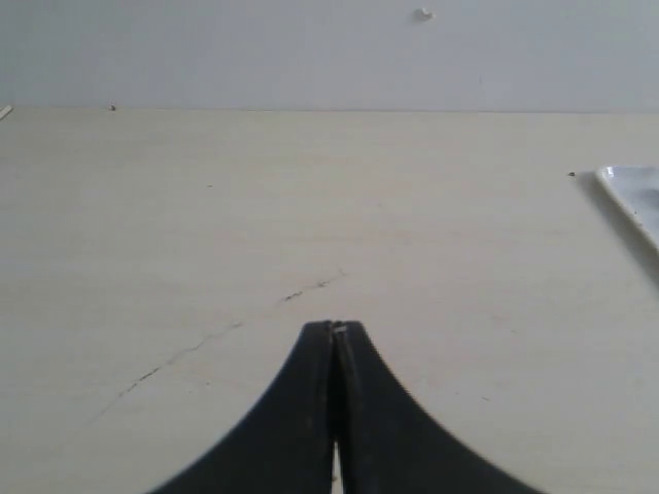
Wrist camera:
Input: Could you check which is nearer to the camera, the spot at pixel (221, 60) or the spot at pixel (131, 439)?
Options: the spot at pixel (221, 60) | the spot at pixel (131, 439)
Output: the spot at pixel (131, 439)
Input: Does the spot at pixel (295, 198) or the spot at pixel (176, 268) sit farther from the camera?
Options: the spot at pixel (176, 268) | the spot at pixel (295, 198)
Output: the spot at pixel (295, 198)
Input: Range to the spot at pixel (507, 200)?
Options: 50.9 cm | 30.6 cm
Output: 50.9 cm
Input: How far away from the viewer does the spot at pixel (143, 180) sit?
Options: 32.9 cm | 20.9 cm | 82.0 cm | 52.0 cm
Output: 52.0 cm
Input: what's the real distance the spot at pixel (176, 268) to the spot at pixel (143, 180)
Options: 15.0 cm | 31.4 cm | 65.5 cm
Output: 15.0 cm
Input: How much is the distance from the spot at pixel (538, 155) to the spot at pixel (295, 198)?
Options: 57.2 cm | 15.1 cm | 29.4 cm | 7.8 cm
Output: 29.4 cm
